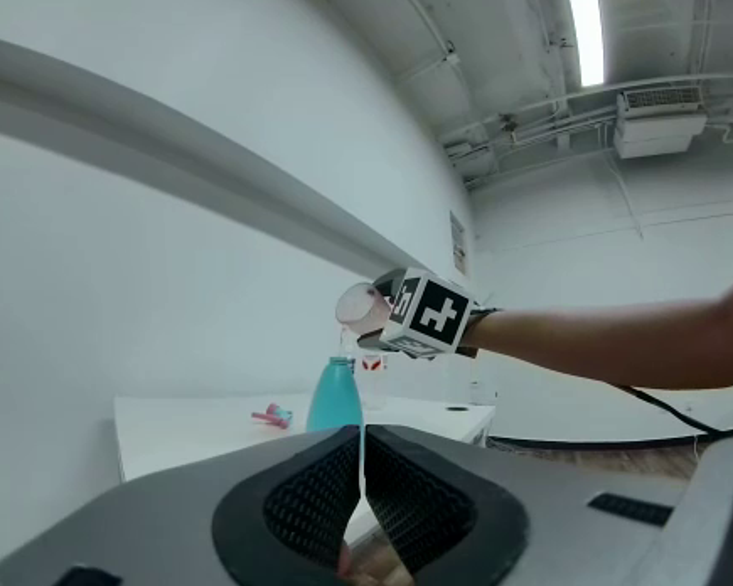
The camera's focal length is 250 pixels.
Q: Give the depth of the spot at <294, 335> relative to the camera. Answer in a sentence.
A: The camera sees the spot at <294, 335> at a depth of 0.90 m.
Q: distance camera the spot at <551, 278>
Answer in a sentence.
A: In camera coordinates, the spot at <551, 278> has a depth of 2.19 m.
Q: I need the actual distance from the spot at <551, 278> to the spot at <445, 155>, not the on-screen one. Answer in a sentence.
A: The estimated distance from the spot at <445, 155> to the spot at <551, 278> is 1.60 m.
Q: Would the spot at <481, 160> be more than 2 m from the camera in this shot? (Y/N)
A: Y.
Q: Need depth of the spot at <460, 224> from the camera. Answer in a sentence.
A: The estimated depth of the spot at <460, 224> from the camera is 2.31 m.
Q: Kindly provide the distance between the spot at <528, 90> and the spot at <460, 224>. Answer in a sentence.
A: The distance of the spot at <528, 90> from the spot at <460, 224> is about 1.43 m.
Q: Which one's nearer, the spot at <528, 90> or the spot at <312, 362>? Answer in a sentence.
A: Between the spot at <528, 90> and the spot at <312, 362>, the lens is nearest to the spot at <312, 362>.
